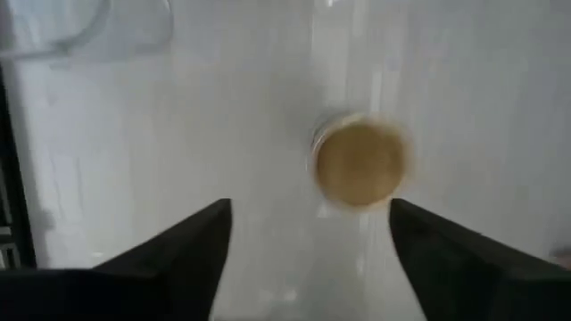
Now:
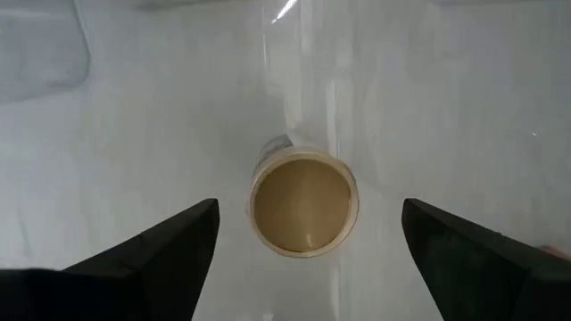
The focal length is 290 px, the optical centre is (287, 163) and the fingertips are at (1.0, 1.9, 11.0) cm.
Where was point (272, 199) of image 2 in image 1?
[330, 159]
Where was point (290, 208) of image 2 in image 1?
[345, 167]
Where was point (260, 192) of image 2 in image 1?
[322, 150]
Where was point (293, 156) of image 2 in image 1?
[354, 122]
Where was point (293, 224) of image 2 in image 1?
[345, 182]
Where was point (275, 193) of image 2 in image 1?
[334, 153]
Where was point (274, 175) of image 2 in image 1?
[335, 136]
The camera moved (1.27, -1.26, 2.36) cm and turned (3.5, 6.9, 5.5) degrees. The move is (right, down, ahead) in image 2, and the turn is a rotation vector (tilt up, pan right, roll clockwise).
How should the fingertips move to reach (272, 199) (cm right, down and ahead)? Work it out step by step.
In image 1: (330, 159)
Lens distortion: small
Corrected for the turn = (330, 159) rotated by (-3.5, -6.9, -5.5) degrees = (295, 174)
Shift in y = 174 − 199 = -25 px
Pixels from centre = 174 − 163 = 11 px
Depth = (focal length × move down − pixels from centre × move ahead) ÷ shift = (290 × (-1.26) − 11 × 2.36) ÷ (-25) = (-365.4 − 25.96) ÷ (-25) = -391.36 ÷ (-25) = 15.7 cm
Right of the camera = (x − centre x) × depth ÷ focal length = (272 − 287) × 15.7 ÷ 290 = -0.8 cm
Down from the camera = (y − centre y) × depth ÷ focal length = (199 − 163) × 15.7 ÷ 290 = 1.9 cm
From the fingertips = (right, down, depth) − fingertips = (-0.8, 1.9, 15.7) − (1.0, 1.9, 11.0) = (-1.8, 0.0, 4.7) cm
Would the fingertips close on that exact spot? no
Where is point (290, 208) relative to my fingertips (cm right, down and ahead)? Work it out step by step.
In image 1: (345, 167)
Lens distortion: small
Corrected for the turn = (345, 167) rotated by (-3.5, -6.9, -5.5) degrees = (310, 181)
Shift in y = 181 − 208 = -27 px
Pixels from centre = 181 − 163 = 18 px
Depth = (focal length × move down − pixels from centre × move ahead) ÷ shift = (290 × (-1.26) − 18 × 2.36) ÷ (-27) = (-365.4 − 42.48) ÷ (-27) = -407.88 ÷ (-27) = 15.1 cm
Right of the camera = (x − centre x) × depth ÷ focal length = (290 − 287) × 15.1 ÷ 290 = 0.2 cm
Down from the camera = (y − centre y) × depth ÷ focal length = (208 − 163) × 15.1 ÷ 290 = 2.3 cm
From the fingertips = (right, down, depth) − fingertips = (0.2, 2.3, 15.1) − (1.0, 1.9, 11.0) = (-0.8, 0.4, 4.1) cm
Would the fingertips close on that exact spot? no
